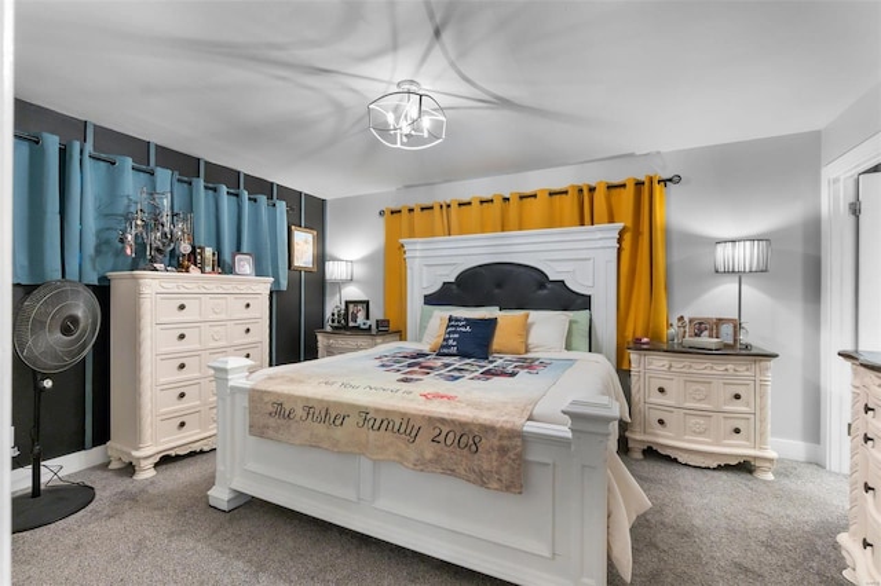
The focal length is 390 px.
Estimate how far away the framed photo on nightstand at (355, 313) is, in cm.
439.1
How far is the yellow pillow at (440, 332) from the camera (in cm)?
321.9
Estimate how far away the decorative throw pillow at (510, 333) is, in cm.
300.6
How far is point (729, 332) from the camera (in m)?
2.877
